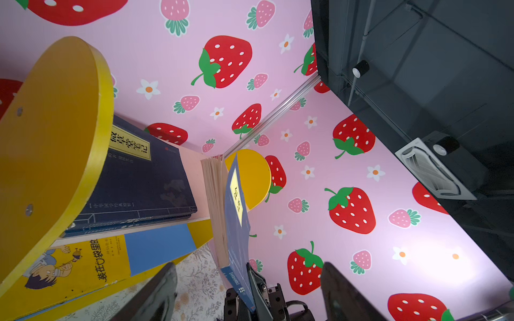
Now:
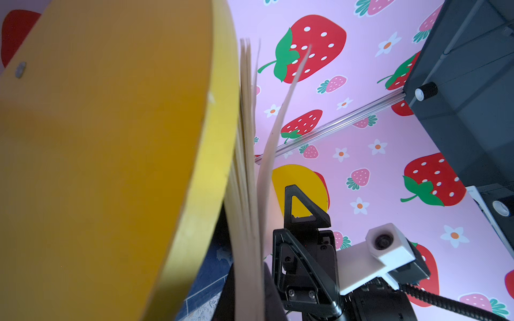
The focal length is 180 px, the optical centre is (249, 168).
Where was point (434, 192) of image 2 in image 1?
[356, 144]
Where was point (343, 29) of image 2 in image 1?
[246, 41]
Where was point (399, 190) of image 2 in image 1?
[332, 150]
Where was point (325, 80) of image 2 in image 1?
[250, 79]
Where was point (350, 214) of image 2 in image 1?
[302, 181]
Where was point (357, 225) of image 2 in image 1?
[310, 187]
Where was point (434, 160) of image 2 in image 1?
[351, 120]
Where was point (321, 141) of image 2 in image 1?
[269, 129]
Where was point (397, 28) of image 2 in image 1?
[287, 31]
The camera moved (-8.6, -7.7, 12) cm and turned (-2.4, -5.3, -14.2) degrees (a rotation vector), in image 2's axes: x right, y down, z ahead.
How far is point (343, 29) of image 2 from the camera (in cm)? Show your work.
Same point in image 1: (246, 41)
Lens distortion: small, but non-square pixels can throw off triangulation
Depth by eye ≈ 41.9 cm
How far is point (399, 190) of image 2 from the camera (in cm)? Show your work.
Same point in image 1: (332, 150)
Lens distortion: small
Without the rotation = (332, 150) rotated by (2.4, 5.3, 14.2) degrees = (356, 166)
Shift in x = 356 - 399 = -43 px
Pixels from centre = 356 - 249 = 107 px
Depth = (focal length * move right - pixels from centre * move ahead) / shift = (180 * (-8.6) - 107 * 12) / (-43) = (-1548 - 1284) / (-43) = -2832 / (-43) = 65.9 cm
